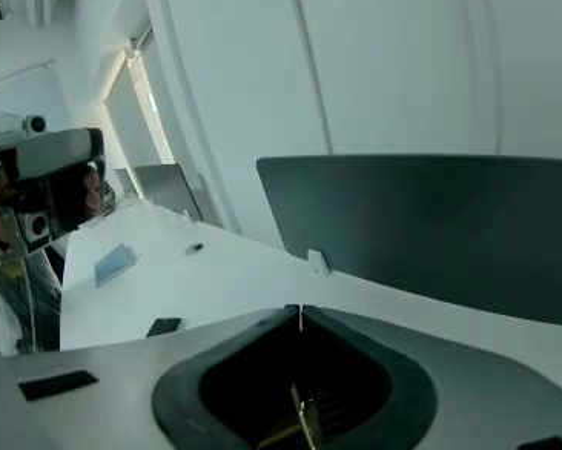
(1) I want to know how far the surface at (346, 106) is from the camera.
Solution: The surface at (346, 106) sits 14.9 in from the camera.
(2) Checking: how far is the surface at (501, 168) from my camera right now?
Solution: The depth of the surface at (501, 168) is 6.8 in.
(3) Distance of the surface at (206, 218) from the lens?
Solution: The z-distance from the camera to the surface at (206, 218) is 38.1 in.
